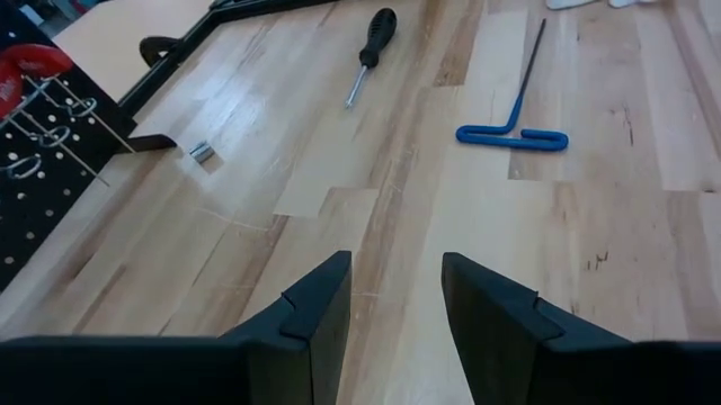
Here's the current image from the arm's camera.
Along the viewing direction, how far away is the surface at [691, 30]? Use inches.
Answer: Roughly 11.4in.
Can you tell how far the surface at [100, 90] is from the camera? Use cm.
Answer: I'd say 39.1cm.
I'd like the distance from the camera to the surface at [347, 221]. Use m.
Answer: That's 0.276m.
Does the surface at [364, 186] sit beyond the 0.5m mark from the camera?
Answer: No.
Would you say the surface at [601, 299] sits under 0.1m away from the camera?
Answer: No.
